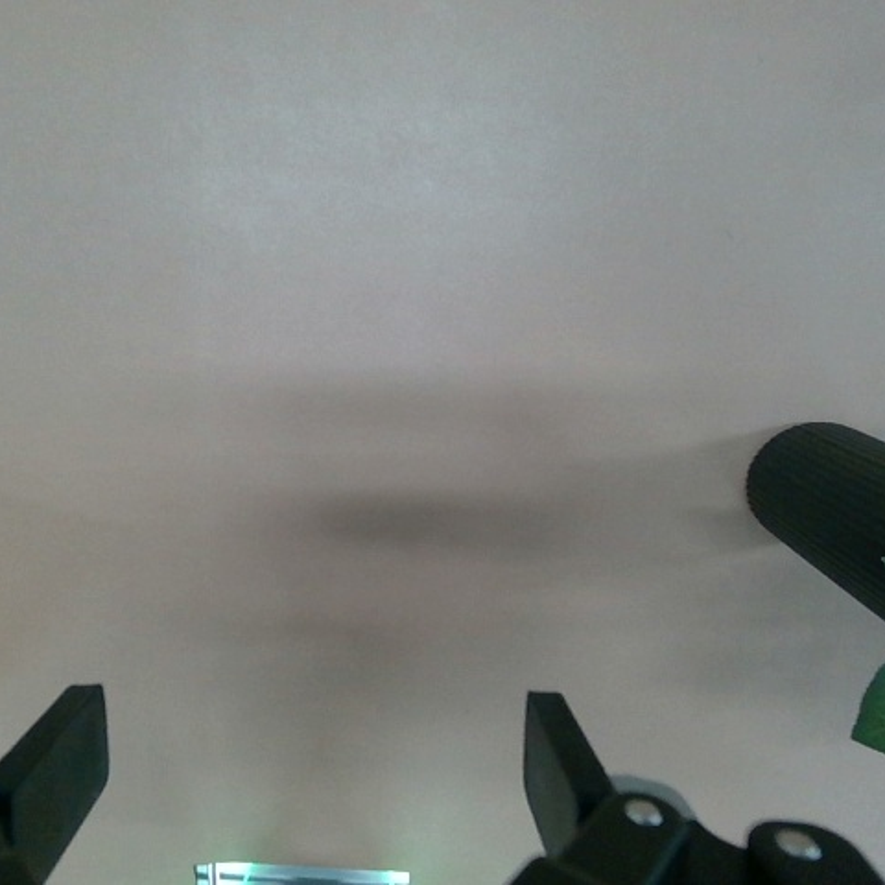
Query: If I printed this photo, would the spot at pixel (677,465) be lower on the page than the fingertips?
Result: No.
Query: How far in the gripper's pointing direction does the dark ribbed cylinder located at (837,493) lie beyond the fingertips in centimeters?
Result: Around 27.9 cm forward.
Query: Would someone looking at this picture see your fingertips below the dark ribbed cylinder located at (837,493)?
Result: Yes.
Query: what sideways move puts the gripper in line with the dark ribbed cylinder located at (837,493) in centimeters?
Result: Approximately 30.7 cm right.
